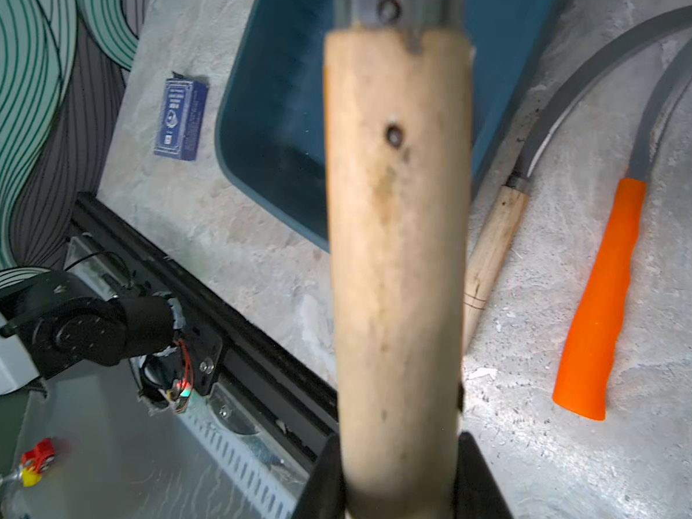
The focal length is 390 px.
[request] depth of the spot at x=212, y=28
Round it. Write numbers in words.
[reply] forty-nine centimetres
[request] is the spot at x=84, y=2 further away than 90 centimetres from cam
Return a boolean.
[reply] false
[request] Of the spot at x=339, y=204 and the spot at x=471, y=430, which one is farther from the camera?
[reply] the spot at x=471, y=430
